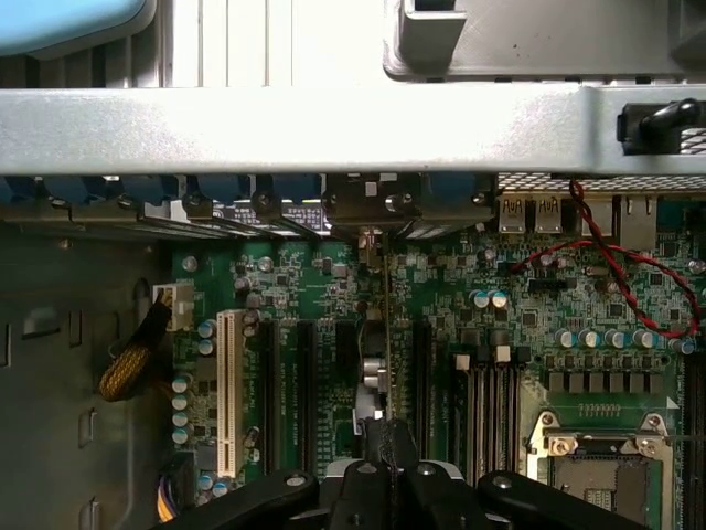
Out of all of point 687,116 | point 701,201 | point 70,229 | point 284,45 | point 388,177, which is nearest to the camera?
point 687,116

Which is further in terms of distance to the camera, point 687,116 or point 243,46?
point 243,46

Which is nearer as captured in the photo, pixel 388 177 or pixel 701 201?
pixel 388 177

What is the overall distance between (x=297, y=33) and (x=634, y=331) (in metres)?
0.25

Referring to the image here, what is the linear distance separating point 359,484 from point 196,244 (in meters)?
0.17

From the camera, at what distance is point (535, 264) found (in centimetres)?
22.9

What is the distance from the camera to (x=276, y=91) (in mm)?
83

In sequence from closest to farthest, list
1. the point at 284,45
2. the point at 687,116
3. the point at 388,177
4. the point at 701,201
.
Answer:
the point at 687,116 → the point at 388,177 → the point at 701,201 → the point at 284,45

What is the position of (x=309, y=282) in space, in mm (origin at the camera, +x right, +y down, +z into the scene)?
(-23, 6, 236)

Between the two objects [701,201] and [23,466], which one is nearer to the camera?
[23,466]

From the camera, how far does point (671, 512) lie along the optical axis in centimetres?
23.0

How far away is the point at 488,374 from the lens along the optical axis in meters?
0.23

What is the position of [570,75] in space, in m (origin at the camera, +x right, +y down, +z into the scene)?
(0.125, -0.111, 0.245)

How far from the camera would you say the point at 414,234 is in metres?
0.18

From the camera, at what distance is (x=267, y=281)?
9.33 inches

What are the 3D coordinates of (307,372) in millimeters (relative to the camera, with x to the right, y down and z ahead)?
(-24, 55, 234)

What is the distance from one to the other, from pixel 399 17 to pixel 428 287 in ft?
0.49

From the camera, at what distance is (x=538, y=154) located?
81mm

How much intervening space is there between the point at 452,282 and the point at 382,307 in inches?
1.59

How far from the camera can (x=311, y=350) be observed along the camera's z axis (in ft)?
0.76

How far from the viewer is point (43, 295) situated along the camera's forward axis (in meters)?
0.15

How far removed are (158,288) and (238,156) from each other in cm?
15.5

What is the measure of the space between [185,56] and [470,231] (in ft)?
0.64
